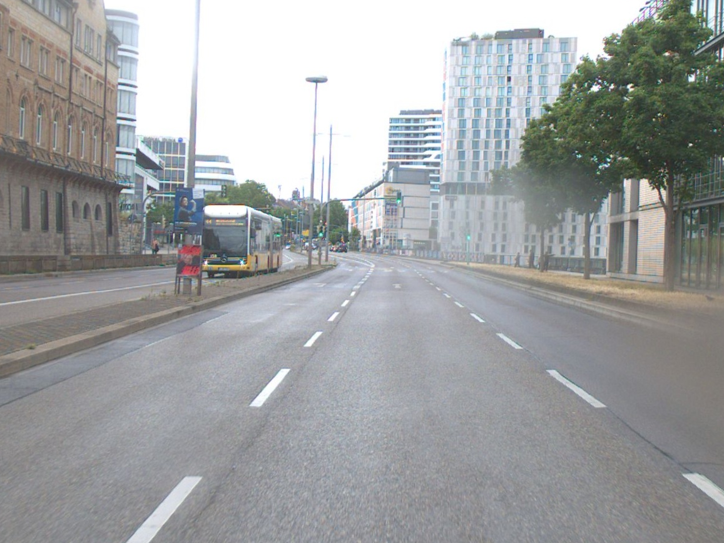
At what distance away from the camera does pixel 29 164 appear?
191ft

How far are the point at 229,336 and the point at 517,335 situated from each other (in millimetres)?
5455

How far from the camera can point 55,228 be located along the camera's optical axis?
6245cm

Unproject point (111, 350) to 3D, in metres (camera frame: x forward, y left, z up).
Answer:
(15.71, 3.83, -1.14)

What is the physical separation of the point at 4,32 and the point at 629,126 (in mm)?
33996

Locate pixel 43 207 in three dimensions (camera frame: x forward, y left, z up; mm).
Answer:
(60337, 18628, 3582)

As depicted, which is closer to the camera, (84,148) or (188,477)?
(188,477)

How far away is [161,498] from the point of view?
647 centimetres

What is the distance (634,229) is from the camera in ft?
205

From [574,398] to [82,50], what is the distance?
62153mm

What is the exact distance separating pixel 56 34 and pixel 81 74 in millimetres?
5507

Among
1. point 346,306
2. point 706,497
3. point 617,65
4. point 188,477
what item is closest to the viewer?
point 706,497

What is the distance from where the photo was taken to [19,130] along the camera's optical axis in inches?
2229

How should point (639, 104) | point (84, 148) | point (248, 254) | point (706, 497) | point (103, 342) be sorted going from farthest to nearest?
1. point (84, 148)
2. point (248, 254)
3. point (639, 104)
4. point (103, 342)
5. point (706, 497)

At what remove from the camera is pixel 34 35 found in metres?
58.2

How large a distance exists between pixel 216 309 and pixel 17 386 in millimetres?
14626

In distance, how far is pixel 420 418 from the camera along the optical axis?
31.1 ft

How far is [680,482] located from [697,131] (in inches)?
1139

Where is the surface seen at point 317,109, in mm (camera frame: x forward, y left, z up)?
(67432, 2952, 10268)

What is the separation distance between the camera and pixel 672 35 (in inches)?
1325

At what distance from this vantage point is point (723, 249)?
46.4 metres

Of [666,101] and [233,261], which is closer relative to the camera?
[666,101]

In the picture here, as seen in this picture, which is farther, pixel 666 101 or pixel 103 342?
pixel 666 101
